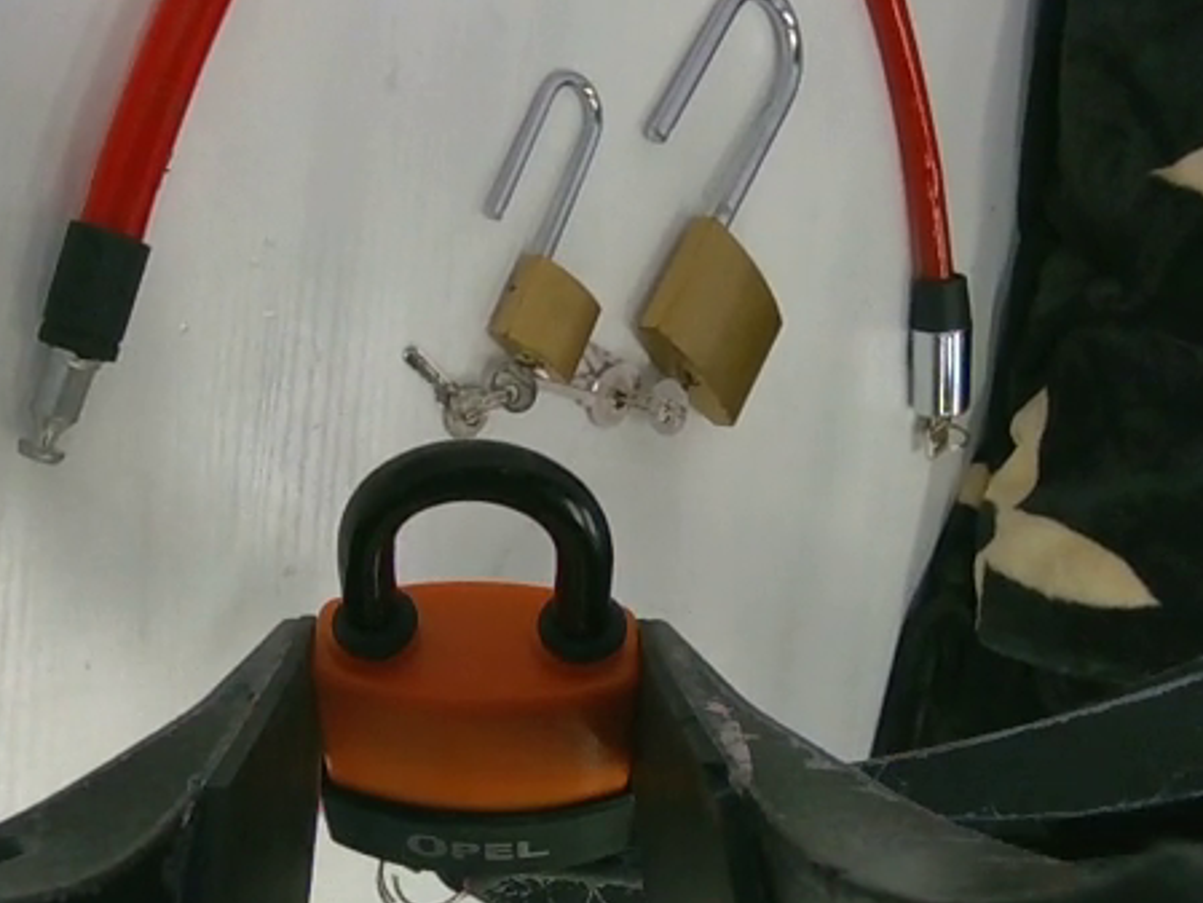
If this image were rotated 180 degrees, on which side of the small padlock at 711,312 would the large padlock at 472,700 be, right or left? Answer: right
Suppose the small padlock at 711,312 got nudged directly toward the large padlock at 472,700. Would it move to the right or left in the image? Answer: left
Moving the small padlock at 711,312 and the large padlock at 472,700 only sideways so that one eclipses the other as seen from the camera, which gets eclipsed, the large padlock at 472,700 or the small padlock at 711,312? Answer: the small padlock
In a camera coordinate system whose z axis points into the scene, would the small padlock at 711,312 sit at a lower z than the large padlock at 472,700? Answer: no
